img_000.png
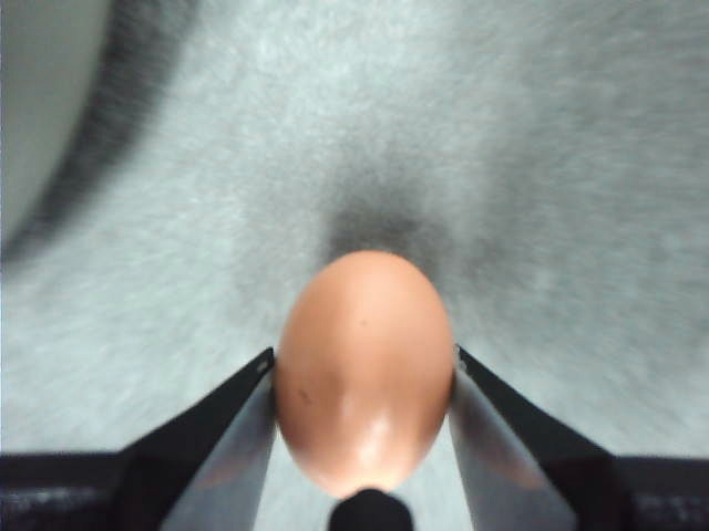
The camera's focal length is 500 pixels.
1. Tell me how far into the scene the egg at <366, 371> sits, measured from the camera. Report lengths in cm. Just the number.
10.0
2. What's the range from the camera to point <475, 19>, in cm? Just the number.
14.0
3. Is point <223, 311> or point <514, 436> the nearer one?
point <514, 436>
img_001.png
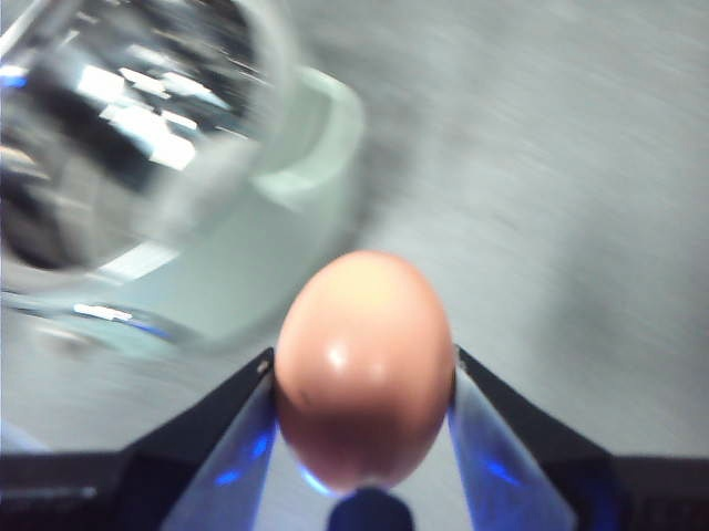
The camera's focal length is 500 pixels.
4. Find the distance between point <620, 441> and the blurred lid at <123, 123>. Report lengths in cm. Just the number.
39.2
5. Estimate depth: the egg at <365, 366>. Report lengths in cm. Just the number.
10.1
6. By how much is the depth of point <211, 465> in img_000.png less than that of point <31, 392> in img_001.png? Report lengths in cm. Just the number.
31.1
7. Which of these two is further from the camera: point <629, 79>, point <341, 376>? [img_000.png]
point <629, 79>
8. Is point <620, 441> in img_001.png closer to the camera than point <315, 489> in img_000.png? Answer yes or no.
No.
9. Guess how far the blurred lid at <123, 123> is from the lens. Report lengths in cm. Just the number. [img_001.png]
37.5
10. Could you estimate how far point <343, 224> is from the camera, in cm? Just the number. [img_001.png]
37.4
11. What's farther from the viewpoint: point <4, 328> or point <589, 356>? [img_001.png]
point <4, 328>
